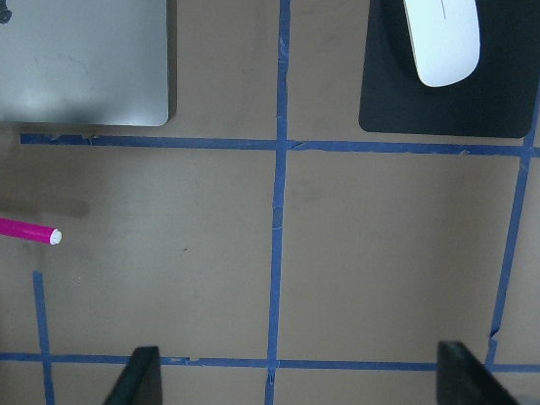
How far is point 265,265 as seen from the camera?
0.47 metres

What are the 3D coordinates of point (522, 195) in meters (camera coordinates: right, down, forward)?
(0.251, -0.007, 0.450)

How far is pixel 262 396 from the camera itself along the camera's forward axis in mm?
512

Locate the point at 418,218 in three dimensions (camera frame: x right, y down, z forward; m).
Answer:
(0.149, 0.016, 0.455)

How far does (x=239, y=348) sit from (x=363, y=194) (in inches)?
8.42

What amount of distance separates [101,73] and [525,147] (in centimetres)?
40.7

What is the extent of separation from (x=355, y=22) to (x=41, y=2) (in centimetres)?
27.8

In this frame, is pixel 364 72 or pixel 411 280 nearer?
pixel 364 72

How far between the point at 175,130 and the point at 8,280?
0.24 metres

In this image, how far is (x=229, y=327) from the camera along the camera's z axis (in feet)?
1.60

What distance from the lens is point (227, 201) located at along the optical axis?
44.8 cm

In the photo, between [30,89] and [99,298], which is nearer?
[30,89]

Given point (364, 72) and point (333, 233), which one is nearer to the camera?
point (364, 72)

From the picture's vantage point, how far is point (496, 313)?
0.49 metres

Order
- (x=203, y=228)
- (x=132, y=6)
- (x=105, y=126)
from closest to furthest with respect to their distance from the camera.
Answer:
(x=132, y=6) → (x=105, y=126) → (x=203, y=228)

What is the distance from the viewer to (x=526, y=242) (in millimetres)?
463

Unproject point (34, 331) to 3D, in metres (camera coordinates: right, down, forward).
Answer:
(-0.253, 0.138, 0.487)

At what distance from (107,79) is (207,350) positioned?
29.8 cm

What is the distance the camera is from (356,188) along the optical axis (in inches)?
17.55

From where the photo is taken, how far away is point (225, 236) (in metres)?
0.46

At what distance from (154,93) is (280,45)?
12.3cm

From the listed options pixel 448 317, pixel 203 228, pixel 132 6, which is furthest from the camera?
pixel 448 317

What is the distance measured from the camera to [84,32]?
1.300 feet
